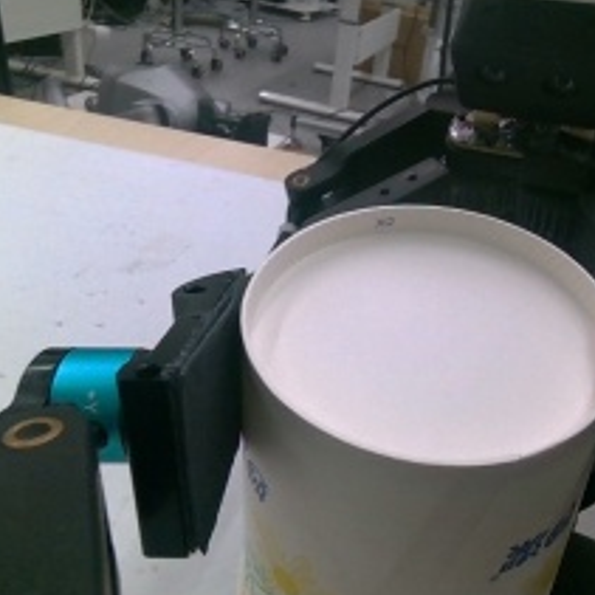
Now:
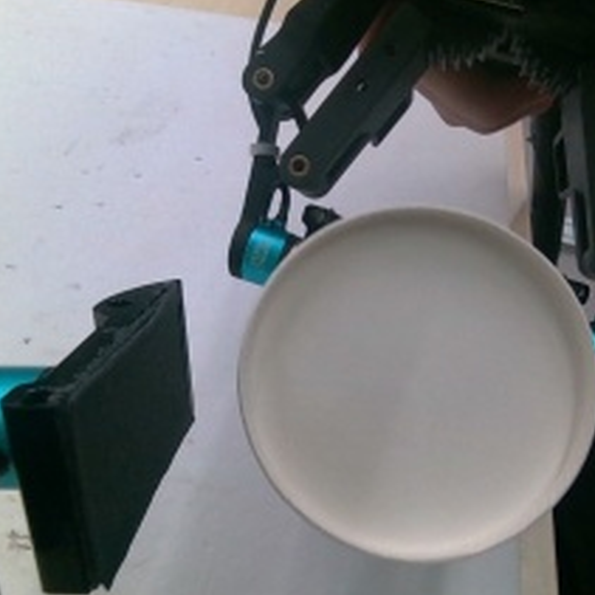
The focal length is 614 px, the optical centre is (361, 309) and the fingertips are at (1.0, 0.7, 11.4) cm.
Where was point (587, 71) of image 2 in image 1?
[588, 198]
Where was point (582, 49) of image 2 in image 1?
[575, 187]
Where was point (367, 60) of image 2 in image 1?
[390, 180]
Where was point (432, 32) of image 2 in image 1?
[447, 174]
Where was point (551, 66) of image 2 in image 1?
[550, 200]
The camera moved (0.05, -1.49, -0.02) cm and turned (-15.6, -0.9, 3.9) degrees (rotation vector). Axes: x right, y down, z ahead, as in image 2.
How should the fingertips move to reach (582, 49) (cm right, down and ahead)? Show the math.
In image 1: (575, 187)
Lens distortion: small
With the camera's turn undone = (575, 187) rotated by (15.6, 0.9, -3.9) degrees = (593, -20)
Disparity in y = -20 - 49 = -69 px
Pixels from centre = -20 - 309 = -329 px
Depth = (focal length · move down - pixels from centre · move ahead) / disparity = (614 · (-1.49) - (-329) · (-0.02)) / (-69) = (-914.86 - 6.58) / (-69) = -921.44 / (-69) = 13.4 cm
Right of the camera = (x - centre x) · depth / focal length = (582 - 361) · 13.4 / 614 = 4.8 cm
Down from the camera = (y - centre y) · depth / focal length = (49 - 309) · 13.4 / 614 = -5.7 cm
Offset = (right, down, depth) - fingertips = (4.8, -5.7, 13.4) - (1.0, 0.7, 11.4) = (3.8, -6.4, 2.0) cm
Between the fingers? no
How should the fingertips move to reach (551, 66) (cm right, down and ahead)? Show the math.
In image 1: (550, 200)
Lens distortion: small
With the camera's turn undone = (550, 200) rotated by (15.6, 0.9, -3.9) degrees = (565, -2)
Disparity in y = -2 - 66 = -68 px
Pixels from centre = -2 - 309 = -311 px
Depth = (focal length · move down - pixels from centre · move ahead) / disparity = (614 · (-1.49) - (-311) · (-0.02)) / (-68) = (-914.86 - 6.22) / (-68) = -921.08 / (-68) = 13.5 cm
Right of the camera = (x - centre x) · depth / focal length = (551 - 361) · 13.5 / 614 = 4.2 cm
Down from the camera = (y - centre y) · depth / focal length = (66 - 309) · 13.5 / 614 = -5.3 cm
Offset = (right, down, depth) - fingertips = (4.2, -5.3, 13.5) - (1.0, 0.7, 11.4) = (3.2, -6.0, 2.1) cm
Between the fingers? no
